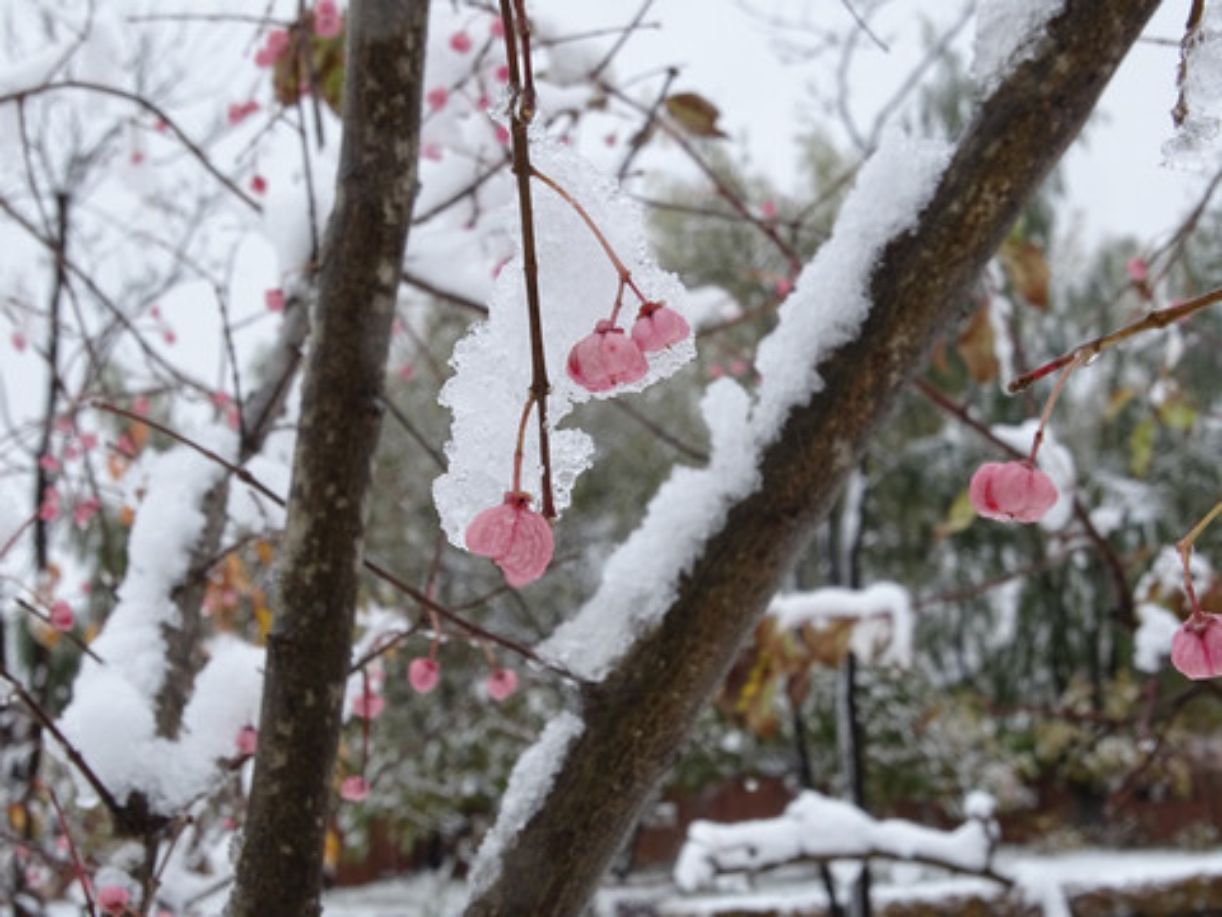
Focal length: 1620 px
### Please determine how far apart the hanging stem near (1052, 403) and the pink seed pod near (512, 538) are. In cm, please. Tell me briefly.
Roughly 8.1 cm in a straight line.

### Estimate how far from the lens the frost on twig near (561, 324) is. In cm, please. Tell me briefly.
It's about 25.8 cm away.

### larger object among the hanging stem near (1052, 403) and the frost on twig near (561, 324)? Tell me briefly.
It's the frost on twig.

